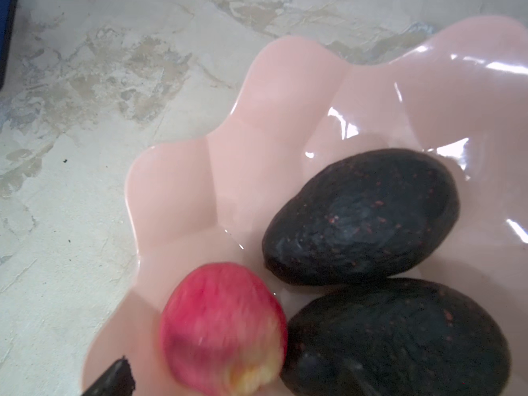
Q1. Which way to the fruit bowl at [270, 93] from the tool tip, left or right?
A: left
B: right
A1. B

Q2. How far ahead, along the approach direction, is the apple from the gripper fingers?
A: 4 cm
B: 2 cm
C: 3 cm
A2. B

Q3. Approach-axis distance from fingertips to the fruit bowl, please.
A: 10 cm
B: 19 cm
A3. A

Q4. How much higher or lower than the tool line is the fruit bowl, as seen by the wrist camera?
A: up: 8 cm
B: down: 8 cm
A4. A

